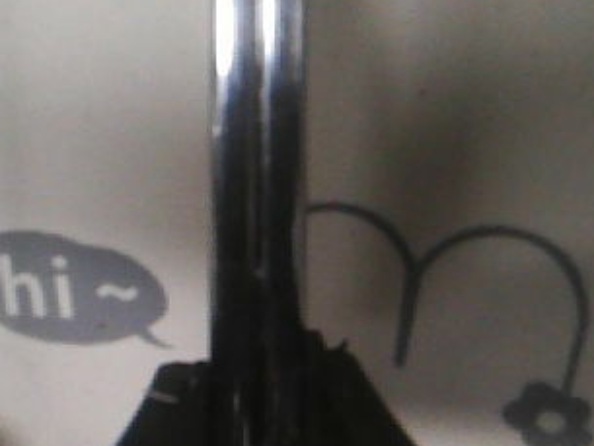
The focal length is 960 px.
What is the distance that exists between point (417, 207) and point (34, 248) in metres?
0.057

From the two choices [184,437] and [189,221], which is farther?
[189,221]

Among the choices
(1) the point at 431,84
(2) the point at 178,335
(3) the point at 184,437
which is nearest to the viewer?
(3) the point at 184,437

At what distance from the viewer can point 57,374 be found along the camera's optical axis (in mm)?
149

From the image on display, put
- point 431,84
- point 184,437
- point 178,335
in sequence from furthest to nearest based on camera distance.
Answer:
point 178,335
point 431,84
point 184,437

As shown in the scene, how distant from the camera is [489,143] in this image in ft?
0.404

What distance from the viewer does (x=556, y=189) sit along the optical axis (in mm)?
124

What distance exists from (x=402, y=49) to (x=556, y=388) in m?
0.052

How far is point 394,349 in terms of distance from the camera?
13.7cm

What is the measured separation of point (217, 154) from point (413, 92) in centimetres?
2.8

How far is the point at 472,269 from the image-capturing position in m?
0.131

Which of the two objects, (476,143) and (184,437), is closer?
(184,437)

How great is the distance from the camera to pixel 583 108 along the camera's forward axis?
4.70 inches

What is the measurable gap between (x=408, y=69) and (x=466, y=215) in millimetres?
21

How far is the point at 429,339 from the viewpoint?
0.446 feet

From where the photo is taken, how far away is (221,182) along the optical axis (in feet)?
0.365

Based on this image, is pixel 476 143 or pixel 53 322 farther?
pixel 53 322

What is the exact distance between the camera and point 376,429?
9.4 cm

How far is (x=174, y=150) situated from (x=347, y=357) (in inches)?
1.51

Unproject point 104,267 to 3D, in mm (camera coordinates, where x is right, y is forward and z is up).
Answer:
(-28, 140, -7)

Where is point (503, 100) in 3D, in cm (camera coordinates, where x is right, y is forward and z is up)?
(2.6, 12.1, 1.5)

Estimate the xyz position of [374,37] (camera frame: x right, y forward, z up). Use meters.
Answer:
(0.010, 0.120, 0.023)

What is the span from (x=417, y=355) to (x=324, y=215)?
24mm
